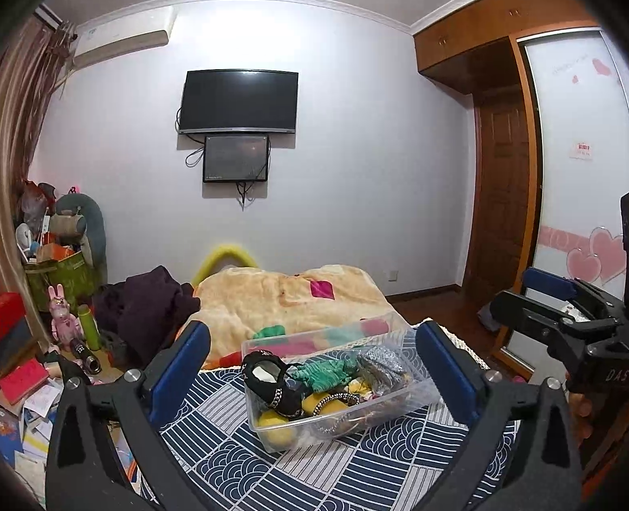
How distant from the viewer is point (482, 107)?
1.679 metres

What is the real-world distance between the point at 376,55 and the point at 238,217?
1699mm

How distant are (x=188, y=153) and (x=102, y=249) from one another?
0.858 metres

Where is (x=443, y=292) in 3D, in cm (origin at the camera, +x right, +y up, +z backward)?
(130.0, -37.9, -225.9)

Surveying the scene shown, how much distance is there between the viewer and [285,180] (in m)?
1.567

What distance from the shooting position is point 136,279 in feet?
2.328

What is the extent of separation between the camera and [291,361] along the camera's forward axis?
0.392 meters

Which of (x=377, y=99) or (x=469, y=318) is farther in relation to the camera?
(x=469, y=318)

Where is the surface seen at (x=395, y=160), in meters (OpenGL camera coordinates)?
(0.633, 0.741, -1.764)

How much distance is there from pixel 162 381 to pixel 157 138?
5.575ft

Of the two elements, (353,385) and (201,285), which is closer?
(353,385)

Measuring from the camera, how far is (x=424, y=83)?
65.72 inches

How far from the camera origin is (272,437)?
22.1cm

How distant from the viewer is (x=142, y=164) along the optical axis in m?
1.244

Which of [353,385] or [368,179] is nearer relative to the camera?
[353,385]

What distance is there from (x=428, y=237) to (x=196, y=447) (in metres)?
2.199

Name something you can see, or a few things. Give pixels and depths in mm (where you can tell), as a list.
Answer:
- beige blanket [281, 298]: 819 mm
- navy patterned cloth [314, 468]
- wardrobe [564, 172]
- silver scrunchie [380, 361]: 280 mm
- green scrunchie [326, 373]: 314 mm
- clear plastic box [419, 399]

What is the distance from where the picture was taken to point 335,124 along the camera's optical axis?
1561mm
